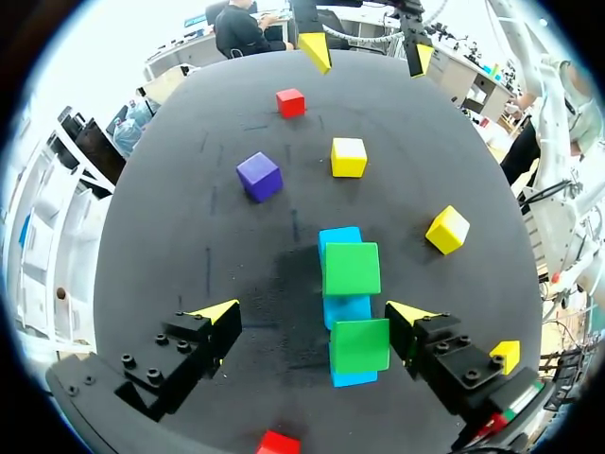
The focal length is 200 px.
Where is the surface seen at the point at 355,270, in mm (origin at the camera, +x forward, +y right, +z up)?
(105, 24, -22)

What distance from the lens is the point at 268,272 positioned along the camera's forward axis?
0.163 m

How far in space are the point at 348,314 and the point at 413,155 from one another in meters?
0.212

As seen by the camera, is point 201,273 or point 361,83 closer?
point 201,273

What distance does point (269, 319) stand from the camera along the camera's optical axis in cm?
14.8

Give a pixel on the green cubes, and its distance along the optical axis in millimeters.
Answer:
[352, 268], 106 millimeters

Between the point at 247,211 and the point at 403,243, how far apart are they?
0.501ft

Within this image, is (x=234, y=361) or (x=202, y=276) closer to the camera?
(x=234, y=361)

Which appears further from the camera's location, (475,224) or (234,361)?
(475,224)

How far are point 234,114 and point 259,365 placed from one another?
0.320m

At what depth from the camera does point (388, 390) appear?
12.2 centimetres

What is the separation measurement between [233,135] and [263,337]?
240 mm

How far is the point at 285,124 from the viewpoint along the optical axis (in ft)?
0.778

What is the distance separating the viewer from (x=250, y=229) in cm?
17.8

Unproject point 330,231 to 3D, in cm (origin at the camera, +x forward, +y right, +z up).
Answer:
(14.6, 1.4, 0.0)

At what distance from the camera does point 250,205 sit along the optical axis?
0.188 m

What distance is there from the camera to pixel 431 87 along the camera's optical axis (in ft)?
1.075

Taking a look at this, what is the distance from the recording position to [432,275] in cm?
16.2
